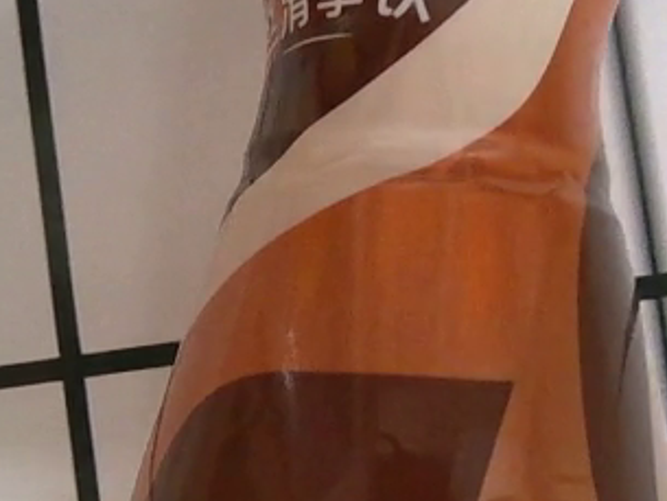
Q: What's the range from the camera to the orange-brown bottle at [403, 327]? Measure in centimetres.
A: Estimated at 7 cm.
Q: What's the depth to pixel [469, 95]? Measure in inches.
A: Around 3 in.
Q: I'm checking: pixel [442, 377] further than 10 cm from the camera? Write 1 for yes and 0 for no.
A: 0
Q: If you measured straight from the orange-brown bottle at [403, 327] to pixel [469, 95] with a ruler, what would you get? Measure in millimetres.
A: 23 mm or so.
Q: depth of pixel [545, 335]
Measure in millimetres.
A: That's 69 mm.
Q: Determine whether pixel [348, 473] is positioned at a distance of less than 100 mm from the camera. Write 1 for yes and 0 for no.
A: 1
